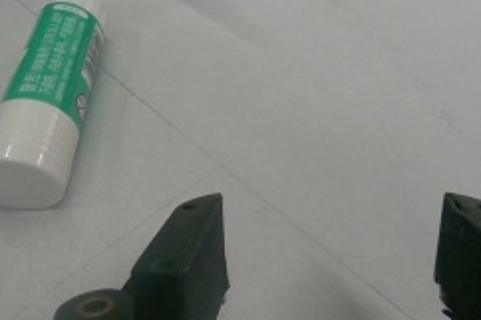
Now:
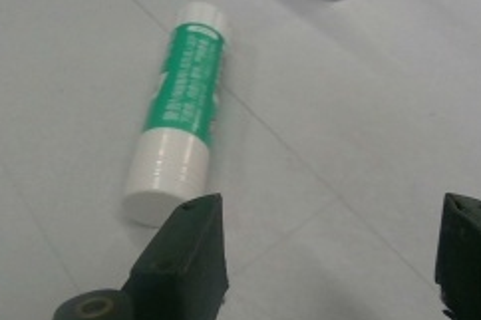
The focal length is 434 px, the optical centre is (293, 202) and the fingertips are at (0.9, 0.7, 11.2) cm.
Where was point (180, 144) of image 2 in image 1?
[41, 115]
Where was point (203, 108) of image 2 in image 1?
[68, 82]
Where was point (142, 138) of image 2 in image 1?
out of view
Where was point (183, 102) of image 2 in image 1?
[44, 74]
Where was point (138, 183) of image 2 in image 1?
out of view
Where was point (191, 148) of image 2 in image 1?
[55, 120]
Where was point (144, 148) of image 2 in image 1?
out of view
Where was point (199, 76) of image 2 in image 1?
[64, 51]
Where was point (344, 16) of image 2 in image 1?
[230, 2]
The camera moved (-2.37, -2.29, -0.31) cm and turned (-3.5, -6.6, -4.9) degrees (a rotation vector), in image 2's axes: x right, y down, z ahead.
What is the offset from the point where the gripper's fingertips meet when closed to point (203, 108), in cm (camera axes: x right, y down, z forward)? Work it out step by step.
Same point in image 1: (68, 82)
Lens distortion: small
Without the rotation = (68, 82) rotated by (3.5, 6.6, 4.9) degrees = (136, 43)
Parallax in x = 136 - 203 = -67 px
Pixels from centre = 136 - 293 = -157 px
Depth = (focal length * move right - pixels from centre * move ahead) / parallax = (434 * (-2.37) - (-157) * (-0.31)) / (-67) = (-1028.58 - 48.67) / (-67) = -1077.25 / (-67) = 16.1 cm
Right of the camera = (x - centre x) * depth / focal length = (203 - 293) * 16.1 / 434 = -3.3 cm
Down from the camera = (y - centre y) * depth / focal length = (108 - 202) * 16.1 / 434 = -3.5 cm
Offset = (right, down, depth) - fingertips = (-3.3, -3.5, 16.1) - (0.9, 0.7, 11.2) = (-4.2, -4.2, 4.9) cm
Is that point where the fingertips would close? no
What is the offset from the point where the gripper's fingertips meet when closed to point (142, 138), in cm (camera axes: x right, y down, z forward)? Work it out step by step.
Same point in image 1: out of view, so can't triangulate
Depth ~ 14.8 cm
Right of the camera = (x - centre x) * depth / focal length = (142 - 293) * 14.8 / 434 = -5.1 cm
Down from the camera = (y - centre y) * depth / focal length = (138 - 202) * 14.8 / 434 = -2.2 cm
Offset = (right, down, depth) - fingertips = (-5.1, -2.2, 14.8) - (0.9, 0.7, 11.2) = (-6.0, -2.9, 3.6) cm
Is that point where the fingertips would close? no
